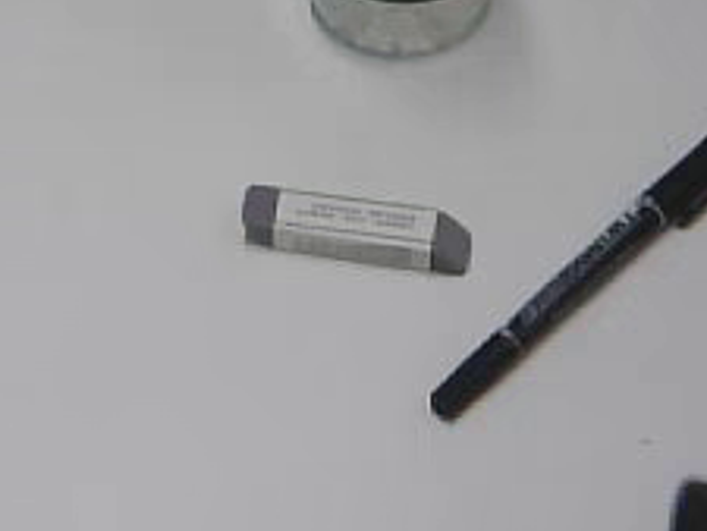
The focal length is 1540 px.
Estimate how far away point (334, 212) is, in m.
0.439
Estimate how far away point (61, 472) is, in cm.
39.7
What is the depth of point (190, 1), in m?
0.512
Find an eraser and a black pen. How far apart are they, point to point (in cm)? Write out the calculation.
Eraser: at (400, 234), depth ≈ 43.4 cm
Black pen: at (670, 202), depth ≈ 44.2 cm
Offset across the image ≈ 7.8 cm
Depth offset = 44.2 - 43.4 = 0.8 cm
Distance = √(offset across the image² + depth offset²) = √(7.8² + 0.8²) = 7.8 cm
